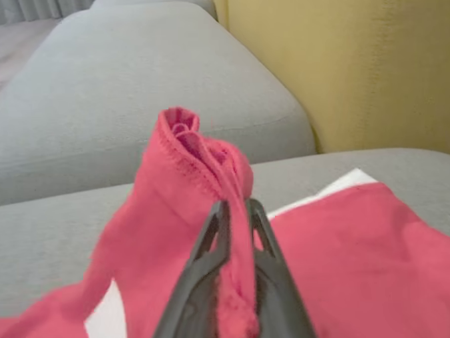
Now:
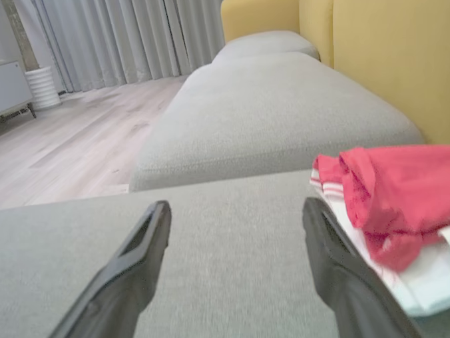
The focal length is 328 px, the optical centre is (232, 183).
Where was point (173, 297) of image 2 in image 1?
out of view
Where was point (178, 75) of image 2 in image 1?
[58, 16]
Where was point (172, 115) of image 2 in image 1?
[18, 85]
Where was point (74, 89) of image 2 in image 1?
out of view
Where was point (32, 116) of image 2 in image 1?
out of view
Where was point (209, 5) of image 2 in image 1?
out of view
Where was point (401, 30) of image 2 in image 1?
out of view
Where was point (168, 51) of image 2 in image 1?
out of view
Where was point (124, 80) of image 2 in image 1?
out of view
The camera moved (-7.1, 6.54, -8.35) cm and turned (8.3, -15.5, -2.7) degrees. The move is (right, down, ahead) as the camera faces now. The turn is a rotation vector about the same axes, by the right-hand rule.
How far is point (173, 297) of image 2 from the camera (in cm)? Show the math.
In image 1: out of view, so can't triangulate
Estimated depth ≈ 23.4 cm
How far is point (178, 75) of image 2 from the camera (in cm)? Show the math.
In image 1: (58, 16)
Lens distortion: small
With the camera's turn undone = (58, 16) rotated by (-8.3, 15.5, 2.7) degrees = (172, 79)
Shift in x = 172 − 178 = -6 px, too small to triangulate
Estimated depth ≈ 364.2 cm
